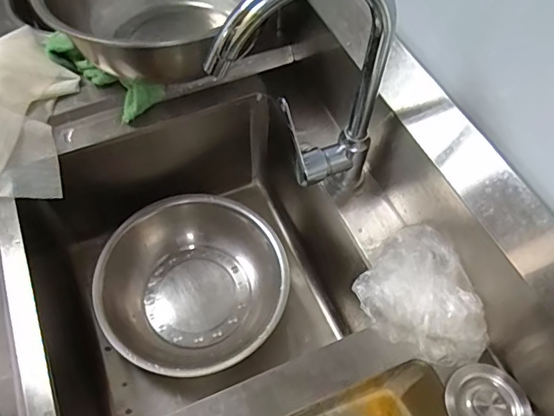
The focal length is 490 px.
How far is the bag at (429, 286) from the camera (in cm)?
54.5
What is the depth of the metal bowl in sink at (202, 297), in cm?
80.6
